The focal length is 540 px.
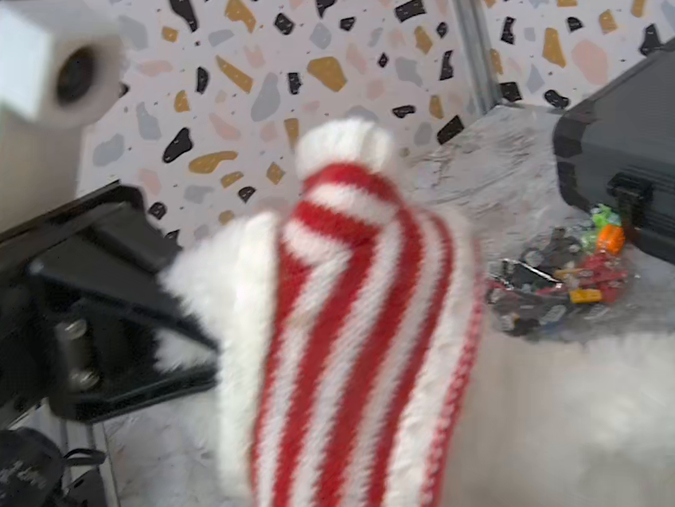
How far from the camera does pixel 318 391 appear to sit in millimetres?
147

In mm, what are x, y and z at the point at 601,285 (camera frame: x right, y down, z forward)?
(229, 26, 449)

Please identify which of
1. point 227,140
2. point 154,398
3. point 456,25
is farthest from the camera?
point 456,25

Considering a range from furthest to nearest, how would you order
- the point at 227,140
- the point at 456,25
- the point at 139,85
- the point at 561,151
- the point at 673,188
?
1. the point at 456,25
2. the point at 227,140
3. the point at 139,85
4. the point at 561,151
5. the point at 673,188

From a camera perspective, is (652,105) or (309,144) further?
(652,105)

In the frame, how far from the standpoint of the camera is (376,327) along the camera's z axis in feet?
0.491

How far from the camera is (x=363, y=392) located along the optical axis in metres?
0.146

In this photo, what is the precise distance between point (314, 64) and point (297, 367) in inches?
27.04

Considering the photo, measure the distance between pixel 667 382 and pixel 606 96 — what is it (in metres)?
0.448

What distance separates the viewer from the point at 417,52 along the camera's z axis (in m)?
0.839

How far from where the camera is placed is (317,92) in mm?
788

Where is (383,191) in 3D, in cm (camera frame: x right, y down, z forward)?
(1.5, -1.7, 16.5)

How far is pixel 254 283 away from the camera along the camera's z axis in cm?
15.6

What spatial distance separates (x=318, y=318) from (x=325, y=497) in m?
0.045

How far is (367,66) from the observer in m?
0.811

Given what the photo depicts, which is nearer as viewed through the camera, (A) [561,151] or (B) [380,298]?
(B) [380,298]

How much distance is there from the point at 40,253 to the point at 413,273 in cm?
12.6

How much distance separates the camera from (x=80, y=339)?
0.196 metres

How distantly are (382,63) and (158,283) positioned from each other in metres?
0.698

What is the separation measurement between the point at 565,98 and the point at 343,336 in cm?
75.4

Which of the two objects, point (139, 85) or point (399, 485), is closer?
point (399, 485)

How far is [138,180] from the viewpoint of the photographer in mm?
718

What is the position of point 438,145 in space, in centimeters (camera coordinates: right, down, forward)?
(17.2, -16.9, 90.3)
